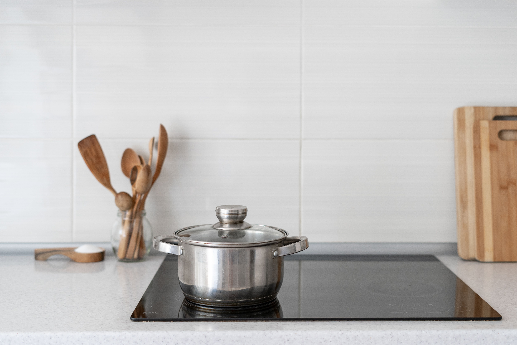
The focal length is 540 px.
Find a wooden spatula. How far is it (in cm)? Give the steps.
Position in the image: (95, 160)
Endpoints: (85, 138), (113, 195)
Apparent span = sqrt((113 - 85)**2 + (195 - 138)**2) = 64 px
Real span ~ 13.5 cm
Depth = focal length * real span / apparent span = 540 * 13.5 / 64 = 113.9 cm
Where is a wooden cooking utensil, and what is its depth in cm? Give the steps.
Position in the image: (159, 159)
Endpoints: (142, 208), (164, 127)
Apparent span = sqrt((164 - 142)**2 + (208 - 127)**2) = 84 px
Real span ~ 17.9 cm
Depth = focal length * real span / apparent span = 540 * 17.9 / 84 = 115.1 cm
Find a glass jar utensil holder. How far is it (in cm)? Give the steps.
Position in the image: (131, 236)
Endpoints: (131, 261), (132, 210)
Apparent span = sqrt((132 - 131)**2 + (261 - 210)**2) = 51 px
Real span ~ 10.8 cm
Depth = focal length * real span / apparent span = 540 * 10.8 / 51 = 114.4 cm
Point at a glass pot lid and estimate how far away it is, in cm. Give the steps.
Position in the image: (231, 228)
Endpoints: (174, 233), (286, 231)
Apparent span = sqrt((286 - 174)**2 + (233 - 231)**2) = 112 px
Real span ~ 18.5 cm
Depth = focal length * real span / apparent span = 540 * 18.5 / 112 = 89.2 cm
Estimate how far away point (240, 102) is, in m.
1.20
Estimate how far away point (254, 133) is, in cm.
120.1
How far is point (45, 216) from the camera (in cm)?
119.8
